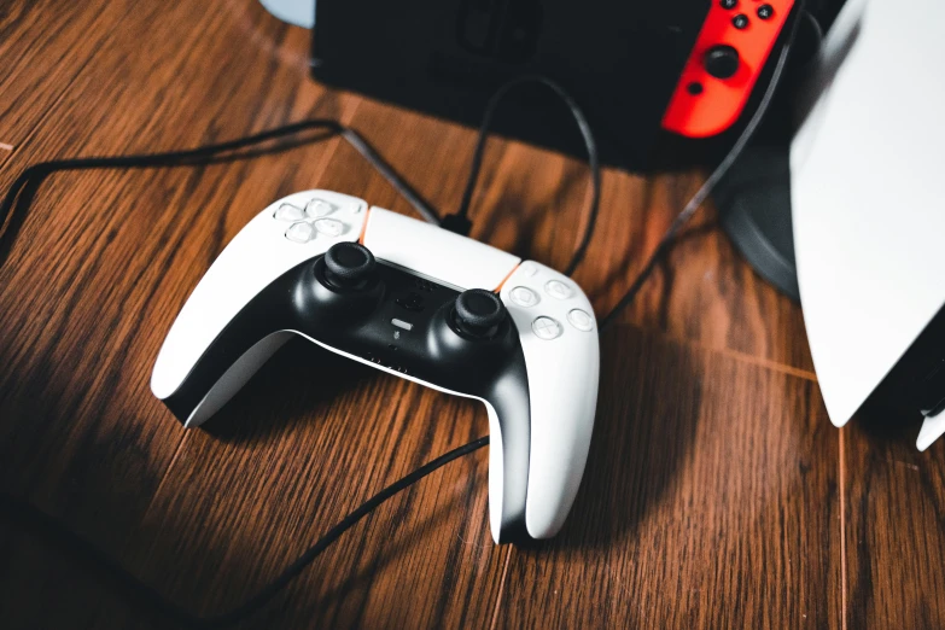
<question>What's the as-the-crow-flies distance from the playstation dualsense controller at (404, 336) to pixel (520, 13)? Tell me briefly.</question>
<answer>The 3D distance between the playstation dualsense controller at (404, 336) and pixel (520, 13) comes to 173 millimeters.</answer>
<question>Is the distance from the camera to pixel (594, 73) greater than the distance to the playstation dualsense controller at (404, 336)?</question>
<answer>yes</answer>
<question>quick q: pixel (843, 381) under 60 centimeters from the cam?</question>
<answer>yes</answer>
